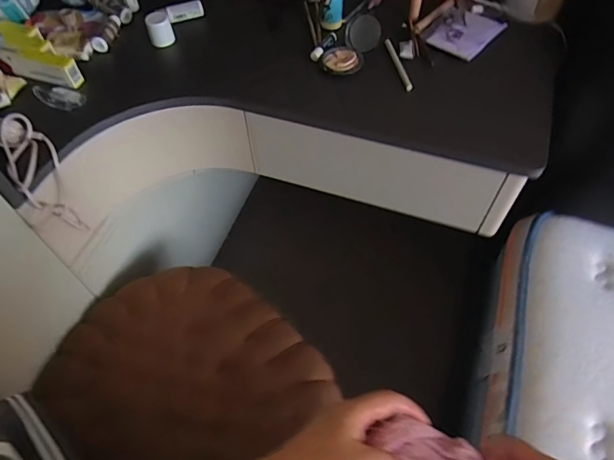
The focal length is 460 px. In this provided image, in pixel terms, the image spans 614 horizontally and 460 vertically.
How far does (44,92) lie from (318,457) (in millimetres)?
708

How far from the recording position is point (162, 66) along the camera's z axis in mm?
866

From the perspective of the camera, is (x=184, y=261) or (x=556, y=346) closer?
(x=556, y=346)

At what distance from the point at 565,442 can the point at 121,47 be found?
1013 mm

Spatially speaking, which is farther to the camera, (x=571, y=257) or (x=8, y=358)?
(x=571, y=257)

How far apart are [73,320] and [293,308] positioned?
0.795 metres

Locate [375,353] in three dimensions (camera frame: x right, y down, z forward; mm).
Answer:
(218, 395, 1455)

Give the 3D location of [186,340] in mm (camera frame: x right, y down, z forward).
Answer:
(-222, 203, 838)

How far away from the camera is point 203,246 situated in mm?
1299

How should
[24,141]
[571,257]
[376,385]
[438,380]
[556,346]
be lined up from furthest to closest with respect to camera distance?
[376,385], [438,380], [571,257], [556,346], [24,141]

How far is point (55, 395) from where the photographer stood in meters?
0.733

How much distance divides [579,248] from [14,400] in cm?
96.9

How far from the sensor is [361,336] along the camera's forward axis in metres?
1.461

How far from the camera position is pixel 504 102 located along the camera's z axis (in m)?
0.709

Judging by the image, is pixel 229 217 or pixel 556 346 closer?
pixel 556 346

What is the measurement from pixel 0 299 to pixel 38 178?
208 millimetres

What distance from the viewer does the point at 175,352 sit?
825mm

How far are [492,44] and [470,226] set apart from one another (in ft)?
1.038

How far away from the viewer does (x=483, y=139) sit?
68.2 cm

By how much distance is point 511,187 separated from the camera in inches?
27.48

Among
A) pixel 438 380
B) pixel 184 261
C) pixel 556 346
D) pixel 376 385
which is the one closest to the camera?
pixel 556 346

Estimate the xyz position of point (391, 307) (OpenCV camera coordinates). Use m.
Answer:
(0.254, 0.235, 1.380)

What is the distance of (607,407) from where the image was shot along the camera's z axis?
72.8 centimetres
